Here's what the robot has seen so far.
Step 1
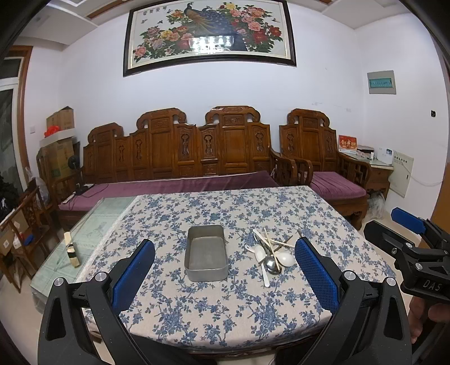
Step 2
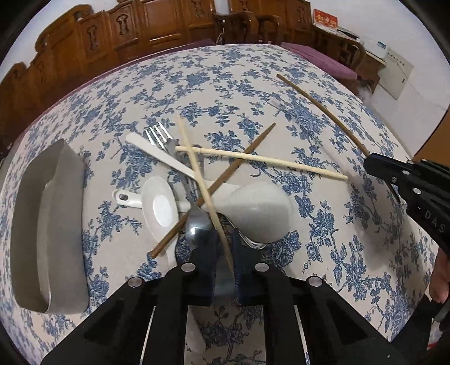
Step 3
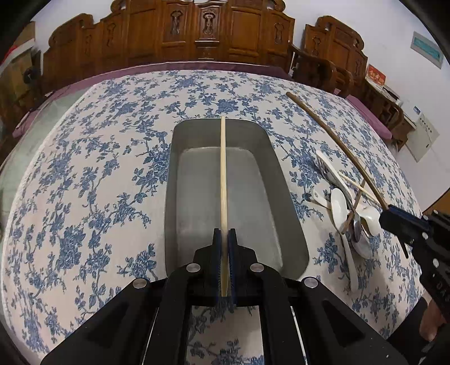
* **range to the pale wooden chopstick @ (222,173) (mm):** 155
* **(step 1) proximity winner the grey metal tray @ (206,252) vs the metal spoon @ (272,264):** metal spoon
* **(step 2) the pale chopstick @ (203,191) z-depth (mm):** 148
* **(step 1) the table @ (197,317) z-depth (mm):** 331
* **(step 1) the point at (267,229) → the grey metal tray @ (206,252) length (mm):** 259
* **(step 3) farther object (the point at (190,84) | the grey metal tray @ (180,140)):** point at (190,84)
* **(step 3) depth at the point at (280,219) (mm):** 190
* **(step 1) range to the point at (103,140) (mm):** 1508
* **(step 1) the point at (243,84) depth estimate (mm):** 1433
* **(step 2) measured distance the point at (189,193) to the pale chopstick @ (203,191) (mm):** 21
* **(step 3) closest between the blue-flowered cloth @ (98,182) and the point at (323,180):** blue-flowered cloth @ (98,182)
